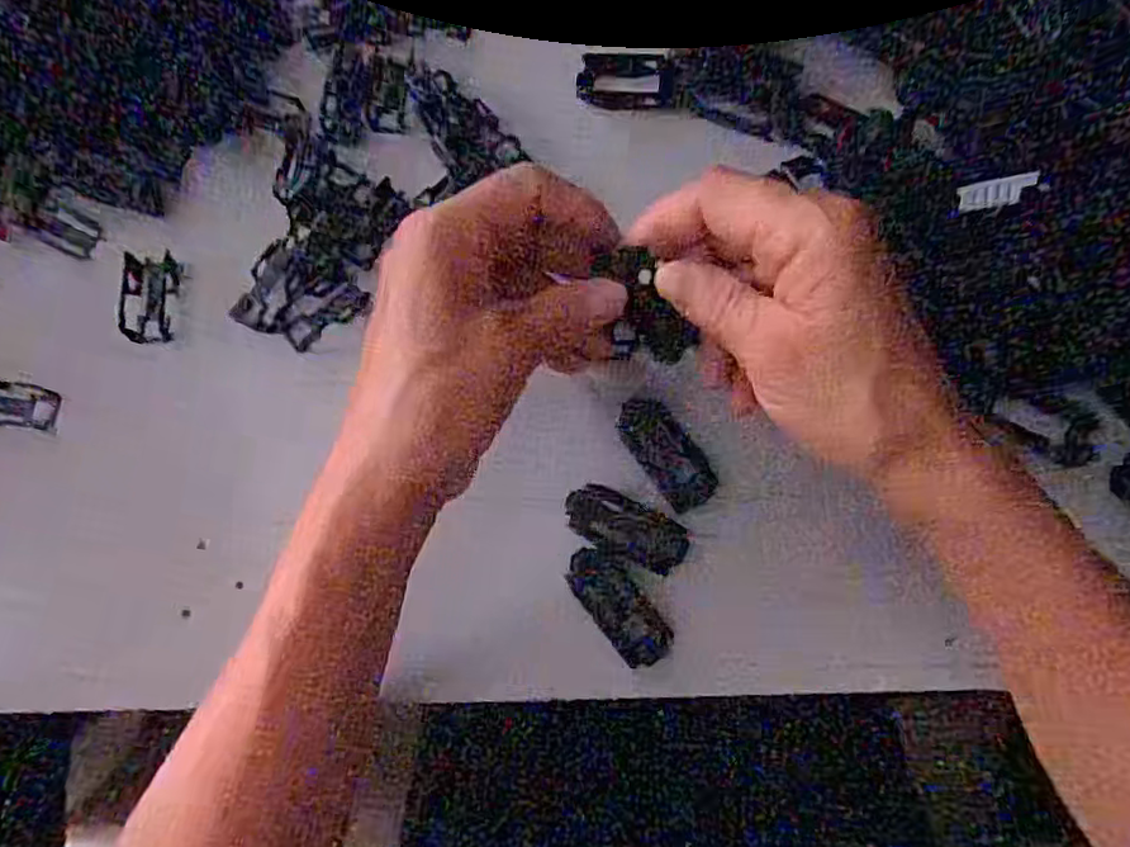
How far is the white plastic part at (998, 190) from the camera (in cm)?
31.3
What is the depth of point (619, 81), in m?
0.358
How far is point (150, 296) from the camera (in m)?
0.333
